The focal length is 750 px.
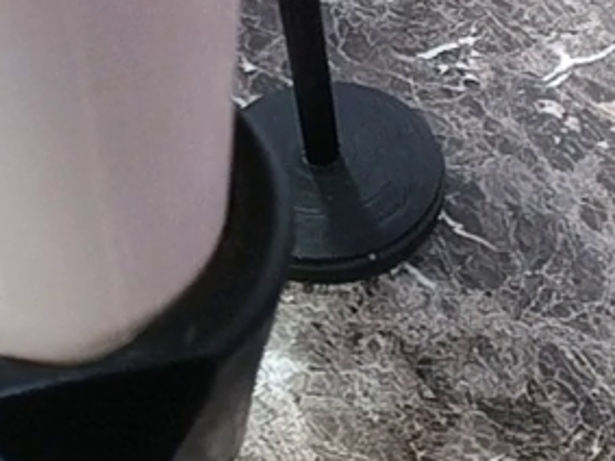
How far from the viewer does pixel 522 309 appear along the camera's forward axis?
1.027 ft

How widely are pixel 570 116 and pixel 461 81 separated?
6.2cm

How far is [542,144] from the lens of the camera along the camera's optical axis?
0.367m

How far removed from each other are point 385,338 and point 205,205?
0.849ft

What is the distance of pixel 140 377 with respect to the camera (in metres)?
0.058

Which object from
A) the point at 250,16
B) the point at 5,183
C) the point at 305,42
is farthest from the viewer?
the point at 250,16

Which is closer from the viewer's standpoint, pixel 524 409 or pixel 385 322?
pixel 524 409

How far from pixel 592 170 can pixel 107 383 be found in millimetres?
341

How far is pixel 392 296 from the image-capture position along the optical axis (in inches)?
12.62

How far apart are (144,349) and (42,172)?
0.060ft

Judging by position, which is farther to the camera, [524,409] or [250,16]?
[250,16]

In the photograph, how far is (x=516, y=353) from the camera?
0.301 meters

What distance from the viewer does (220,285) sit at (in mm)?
61

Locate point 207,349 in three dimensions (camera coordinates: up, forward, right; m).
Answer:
(-0.010, 0.059, -0.008)

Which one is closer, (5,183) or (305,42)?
(5,183)

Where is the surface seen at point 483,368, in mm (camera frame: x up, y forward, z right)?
(-55, 298, 73)

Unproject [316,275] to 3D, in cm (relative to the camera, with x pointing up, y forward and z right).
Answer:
(-1.9, 32.1, 0.4)

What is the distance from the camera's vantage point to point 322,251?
31.8 cm

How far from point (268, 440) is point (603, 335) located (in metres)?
0.148

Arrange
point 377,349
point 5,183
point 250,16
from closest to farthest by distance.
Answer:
point 5,183, point 377,349, point 250,16

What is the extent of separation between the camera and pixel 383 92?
14.57 inches

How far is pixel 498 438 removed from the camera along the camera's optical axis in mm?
280
